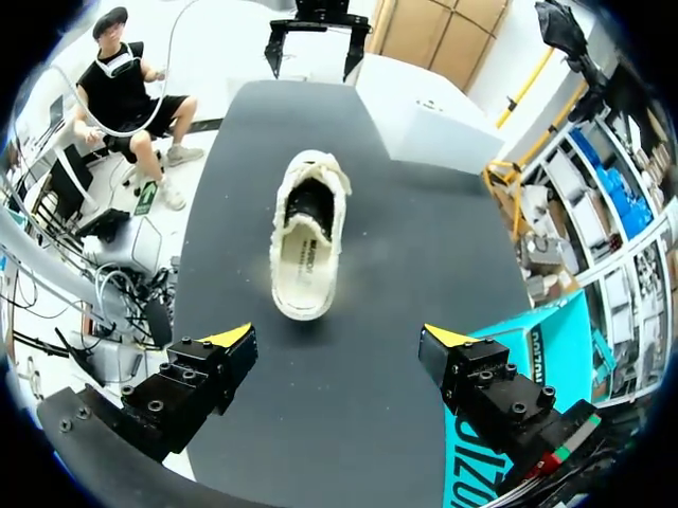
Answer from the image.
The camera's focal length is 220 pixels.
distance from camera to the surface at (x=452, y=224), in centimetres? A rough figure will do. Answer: 41 cm from the camera.
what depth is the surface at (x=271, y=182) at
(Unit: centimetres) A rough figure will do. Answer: I'd estimate 35 cm.
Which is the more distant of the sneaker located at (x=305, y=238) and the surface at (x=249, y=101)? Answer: The surface at (x=249, y=101).
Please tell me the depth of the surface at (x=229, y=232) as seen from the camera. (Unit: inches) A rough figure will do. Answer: Roughly 12 in.
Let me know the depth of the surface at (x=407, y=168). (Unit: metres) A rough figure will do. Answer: Roughly 0.45 m.
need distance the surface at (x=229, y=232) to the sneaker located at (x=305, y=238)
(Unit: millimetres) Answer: I'd say 122 mm.
